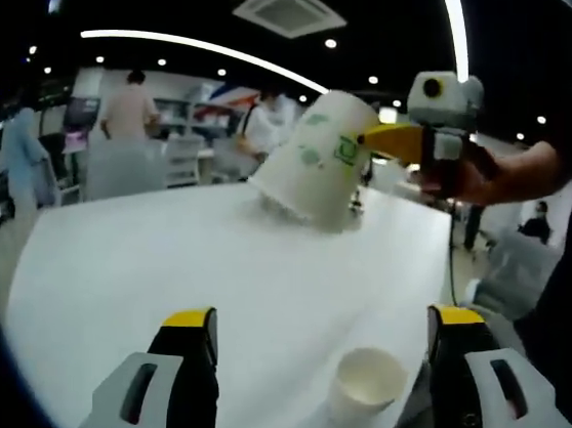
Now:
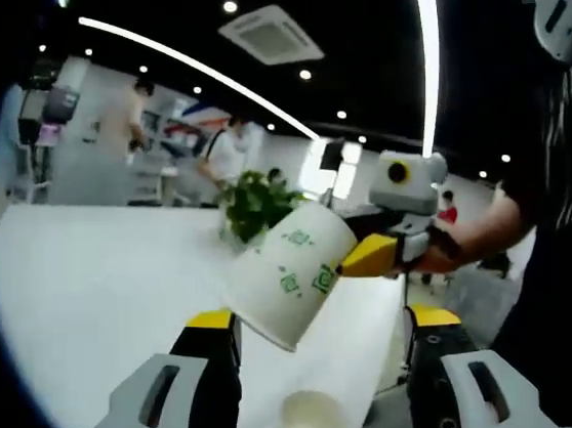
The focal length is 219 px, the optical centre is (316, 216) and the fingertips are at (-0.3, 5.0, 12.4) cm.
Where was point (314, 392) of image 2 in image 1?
[370, 349]
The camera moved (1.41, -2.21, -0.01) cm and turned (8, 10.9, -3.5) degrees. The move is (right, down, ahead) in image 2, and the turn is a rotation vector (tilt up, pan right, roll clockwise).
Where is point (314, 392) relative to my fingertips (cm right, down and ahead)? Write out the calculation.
Match in image 1: (370, 349)
Lens distortion: too large to triangulate
Estimated depth ≈ 18.2 cm
Right of the camera ≈ -0.3 cm
Down from the camera ≈ 19.4 cm
From the fingertips = (right, down, depth) - fingertips = (-0.3, 19.4, 18.2) - (-0.3, 5.0, 12.4) = (0.0, 14.4, 5.8) cm
Is that point where the fingertips would close? no
